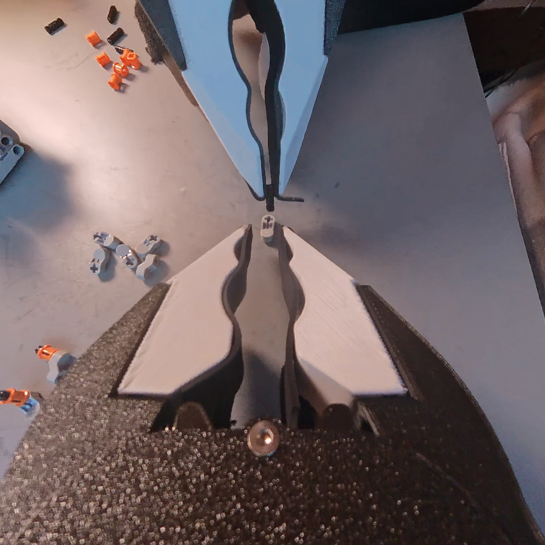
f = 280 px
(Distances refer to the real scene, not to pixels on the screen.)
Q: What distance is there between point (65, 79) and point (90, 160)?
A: approximately 7.9cm
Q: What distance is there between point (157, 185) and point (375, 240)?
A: approximately 14.1cm
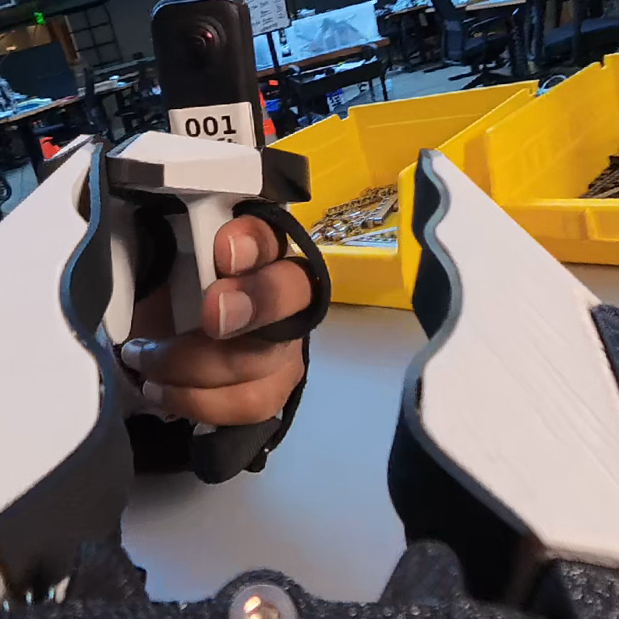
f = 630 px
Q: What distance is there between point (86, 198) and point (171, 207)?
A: approximately 9.6cm
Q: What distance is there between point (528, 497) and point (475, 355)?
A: approximately 2.0cm
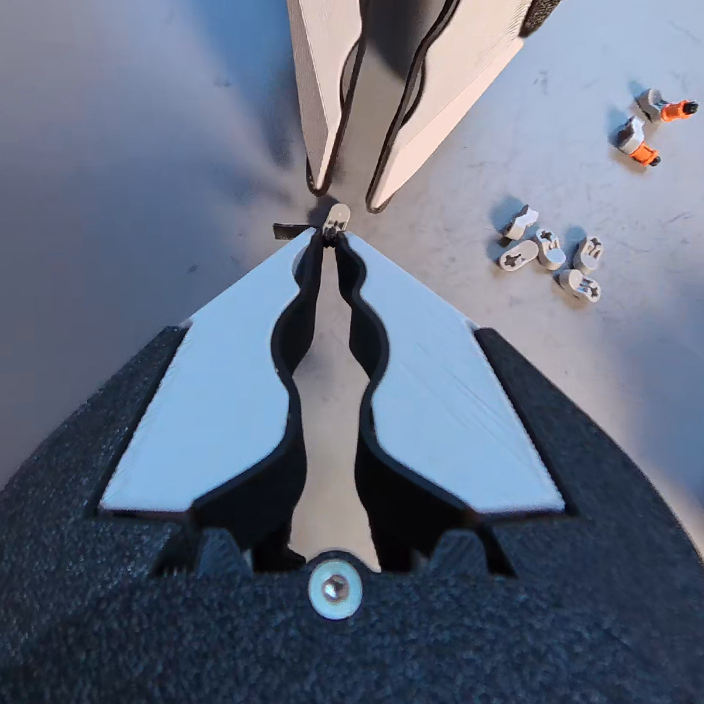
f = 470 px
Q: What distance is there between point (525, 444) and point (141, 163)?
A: approximately 15.3cm
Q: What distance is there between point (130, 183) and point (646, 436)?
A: approximately 21.1cm
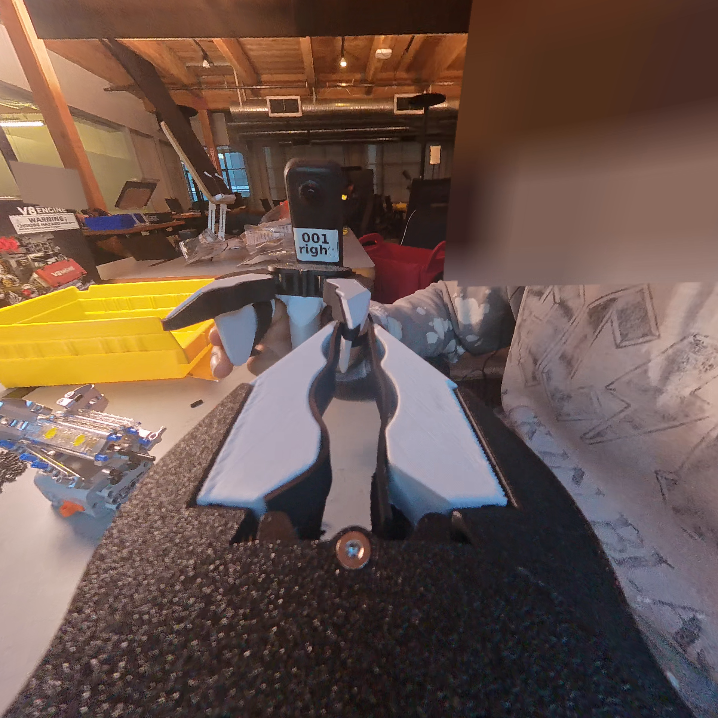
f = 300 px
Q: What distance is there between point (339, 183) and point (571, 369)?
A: approximately 22.3cm
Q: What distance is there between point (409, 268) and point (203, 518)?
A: approximately 105.9cm
